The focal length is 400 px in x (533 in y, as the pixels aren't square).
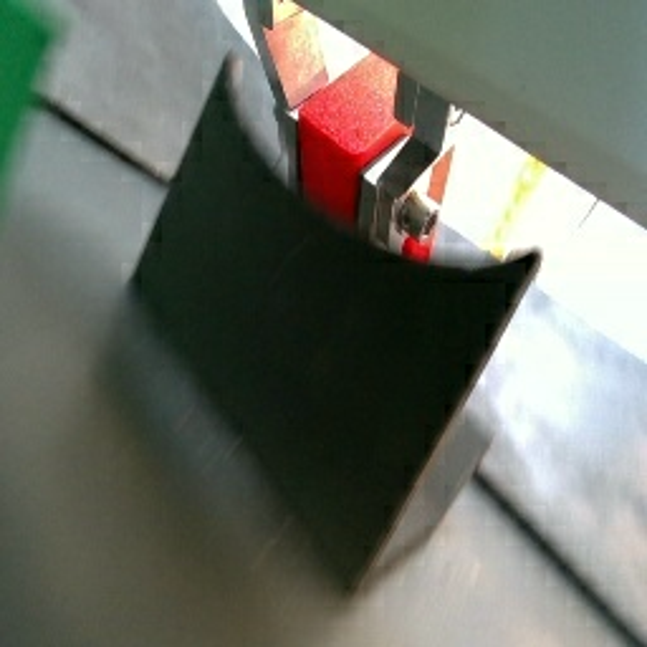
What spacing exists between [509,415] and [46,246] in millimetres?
312

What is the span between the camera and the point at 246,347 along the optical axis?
0.120 m

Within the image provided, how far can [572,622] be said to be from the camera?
0.190 meters

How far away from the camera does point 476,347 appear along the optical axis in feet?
0.286

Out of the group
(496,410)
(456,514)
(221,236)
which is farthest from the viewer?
(496,410)

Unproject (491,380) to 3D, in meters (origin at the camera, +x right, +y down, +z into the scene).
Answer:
(0.148, 0.034, 0.331)

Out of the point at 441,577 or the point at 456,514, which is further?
the point at 456,514

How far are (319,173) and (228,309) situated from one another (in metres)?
0.043

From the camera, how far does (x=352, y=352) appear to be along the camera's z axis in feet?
0.334

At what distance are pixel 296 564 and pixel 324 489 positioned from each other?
0.016 meters

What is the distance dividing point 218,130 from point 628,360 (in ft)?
1.268

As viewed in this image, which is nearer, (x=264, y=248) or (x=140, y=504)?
(x=140, y=504)

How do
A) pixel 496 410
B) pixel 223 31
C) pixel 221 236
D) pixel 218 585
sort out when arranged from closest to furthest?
pixel 218 585 < pixel 221 236 < pixel 496 410 < pixel 223 31

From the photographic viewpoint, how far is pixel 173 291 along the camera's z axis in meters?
0.141

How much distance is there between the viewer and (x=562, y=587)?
9.08 inches

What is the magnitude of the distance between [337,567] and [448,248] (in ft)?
1.248

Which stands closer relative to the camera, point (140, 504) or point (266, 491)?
point (140, 504)

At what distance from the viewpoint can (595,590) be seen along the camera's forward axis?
0.246m

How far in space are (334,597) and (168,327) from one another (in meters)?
0.089

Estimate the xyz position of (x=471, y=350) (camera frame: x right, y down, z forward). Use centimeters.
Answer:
(3.5, 0.4, 8.8)

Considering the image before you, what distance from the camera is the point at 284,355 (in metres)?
0.112

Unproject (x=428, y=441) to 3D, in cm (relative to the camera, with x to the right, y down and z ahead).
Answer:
(2.6, 2.0, 9.0)

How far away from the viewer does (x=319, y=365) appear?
0.348 ft
